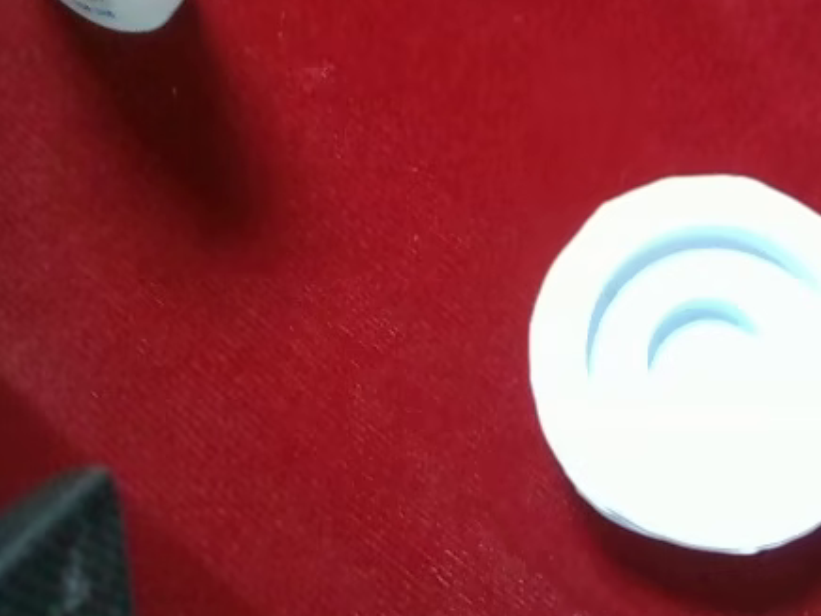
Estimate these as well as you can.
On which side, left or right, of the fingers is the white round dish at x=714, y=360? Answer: The white round dish at x=714, y=360 is positioned to the gripper's right.
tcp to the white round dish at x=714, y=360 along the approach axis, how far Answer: The forward distance from the fingertips along the gripper's axis to the white round dish at x=714, y=360 is 19.6 centimeters.
